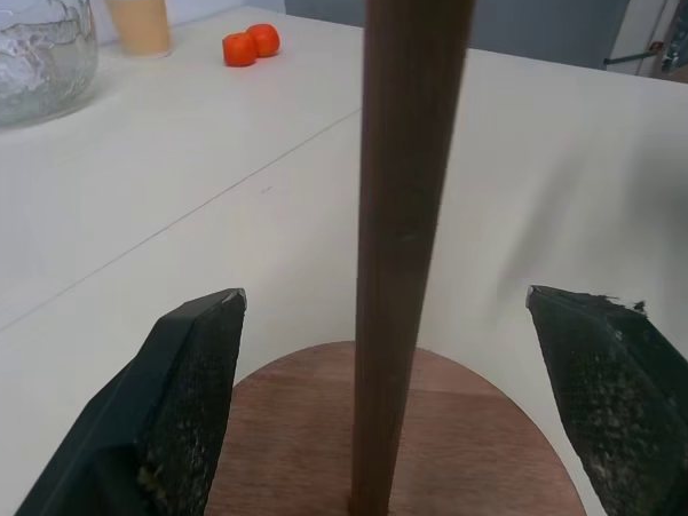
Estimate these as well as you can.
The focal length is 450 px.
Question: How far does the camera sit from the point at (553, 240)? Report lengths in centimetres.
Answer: roughly 25.4 centimeters

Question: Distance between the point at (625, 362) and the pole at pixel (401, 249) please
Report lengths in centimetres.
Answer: roughly 3.8 centimeters

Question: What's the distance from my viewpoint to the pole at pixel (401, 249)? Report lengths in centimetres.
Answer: roughly 6.6 centimeters

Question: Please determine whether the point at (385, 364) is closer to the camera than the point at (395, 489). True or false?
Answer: true

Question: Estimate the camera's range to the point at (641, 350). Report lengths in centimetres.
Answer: roughly 6.6 centimeters

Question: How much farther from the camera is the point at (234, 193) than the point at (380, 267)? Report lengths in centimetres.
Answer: roughly 22.8 centimeters

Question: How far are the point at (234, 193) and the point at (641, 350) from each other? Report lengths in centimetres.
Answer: roughly 26.4 centimeters

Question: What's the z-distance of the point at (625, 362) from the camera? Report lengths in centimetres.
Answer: roughly 6.7 centimeters

